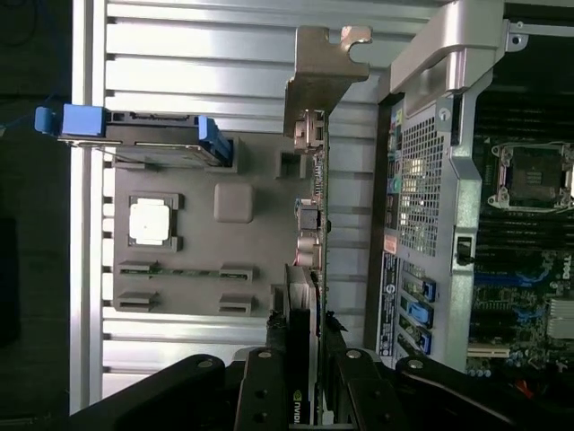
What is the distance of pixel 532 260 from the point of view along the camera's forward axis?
0.396 meters

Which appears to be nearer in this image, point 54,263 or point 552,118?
point 552,118

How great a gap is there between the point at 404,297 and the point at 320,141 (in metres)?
0.284

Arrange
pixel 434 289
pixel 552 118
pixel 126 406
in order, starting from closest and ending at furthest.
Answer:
pixel 126 406 < pixel 434 289 < pixel 552 118

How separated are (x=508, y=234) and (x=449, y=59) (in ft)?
0.783

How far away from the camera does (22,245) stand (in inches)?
48.32

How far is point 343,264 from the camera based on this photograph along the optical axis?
41.2 centimetres

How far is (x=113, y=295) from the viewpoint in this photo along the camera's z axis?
400mm

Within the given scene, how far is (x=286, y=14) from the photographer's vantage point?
393 mm

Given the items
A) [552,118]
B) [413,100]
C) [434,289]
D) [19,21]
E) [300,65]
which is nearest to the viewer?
[300,65]

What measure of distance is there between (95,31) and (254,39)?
17.7cm

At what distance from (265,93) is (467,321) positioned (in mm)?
303

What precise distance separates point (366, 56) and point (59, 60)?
1228mm

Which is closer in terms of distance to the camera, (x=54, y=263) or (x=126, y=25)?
(x=126, y=25)

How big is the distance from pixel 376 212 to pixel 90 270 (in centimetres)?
33.5

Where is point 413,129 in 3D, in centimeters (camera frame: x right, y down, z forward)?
(11.7, -8.3, 32.6)

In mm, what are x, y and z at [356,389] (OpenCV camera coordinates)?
(17, 41, 85)

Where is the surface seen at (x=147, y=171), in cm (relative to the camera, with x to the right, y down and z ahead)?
(-15.4, -5.3, 39.1)

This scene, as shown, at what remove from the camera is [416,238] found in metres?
0.307

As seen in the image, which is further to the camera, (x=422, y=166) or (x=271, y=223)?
(x=271, y=223)

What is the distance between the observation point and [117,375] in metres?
0.414

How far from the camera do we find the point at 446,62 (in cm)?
25.0

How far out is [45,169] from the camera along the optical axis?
3.973ft
